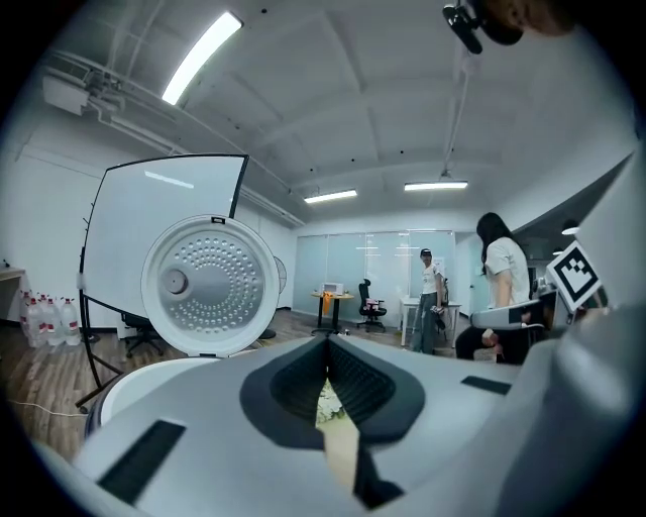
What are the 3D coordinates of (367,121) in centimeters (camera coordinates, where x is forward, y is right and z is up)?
(197.2, 74.8, 233.4)

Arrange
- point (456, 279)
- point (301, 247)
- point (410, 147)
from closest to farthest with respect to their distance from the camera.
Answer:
point (410, 147), point (456, 279), point (301, 247)

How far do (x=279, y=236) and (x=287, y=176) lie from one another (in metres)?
1.72

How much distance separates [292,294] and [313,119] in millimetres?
4378

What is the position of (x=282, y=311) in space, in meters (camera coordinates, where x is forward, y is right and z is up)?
(4.239, -1.205, -1.499)

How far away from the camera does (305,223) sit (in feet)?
15.69

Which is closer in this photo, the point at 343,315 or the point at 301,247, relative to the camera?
the point at 343,315

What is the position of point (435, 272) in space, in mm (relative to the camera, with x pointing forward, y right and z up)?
(1963, 1671, -176)

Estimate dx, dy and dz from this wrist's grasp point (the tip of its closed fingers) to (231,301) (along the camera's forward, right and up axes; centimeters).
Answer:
(14.9, -18.2, -2.5)

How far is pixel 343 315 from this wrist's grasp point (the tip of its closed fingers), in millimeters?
3988

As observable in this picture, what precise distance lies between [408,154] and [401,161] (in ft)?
0.74

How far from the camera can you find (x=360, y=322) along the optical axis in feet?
11.47

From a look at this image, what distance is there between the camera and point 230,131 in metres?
2.18

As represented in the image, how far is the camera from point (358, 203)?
13.464ft

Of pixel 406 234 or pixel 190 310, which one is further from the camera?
pixel 406 234

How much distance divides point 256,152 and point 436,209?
4506 mm

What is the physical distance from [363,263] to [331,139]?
9.570ft

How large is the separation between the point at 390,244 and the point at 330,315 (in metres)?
2.40

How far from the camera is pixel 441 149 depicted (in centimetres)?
225.1

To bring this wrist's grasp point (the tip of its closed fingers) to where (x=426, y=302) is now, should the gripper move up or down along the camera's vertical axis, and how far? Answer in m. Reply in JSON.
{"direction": "down", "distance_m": 0.566}

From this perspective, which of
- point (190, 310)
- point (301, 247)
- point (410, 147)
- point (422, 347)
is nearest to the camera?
point (190, 310)

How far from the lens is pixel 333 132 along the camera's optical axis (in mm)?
2385

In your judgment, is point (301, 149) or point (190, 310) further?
point (301, 149)

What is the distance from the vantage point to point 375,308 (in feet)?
10.24

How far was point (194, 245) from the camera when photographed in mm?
237

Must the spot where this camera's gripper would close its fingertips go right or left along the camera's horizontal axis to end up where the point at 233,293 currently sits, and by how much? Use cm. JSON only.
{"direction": "left", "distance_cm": 17.9}

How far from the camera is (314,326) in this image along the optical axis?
3168mm
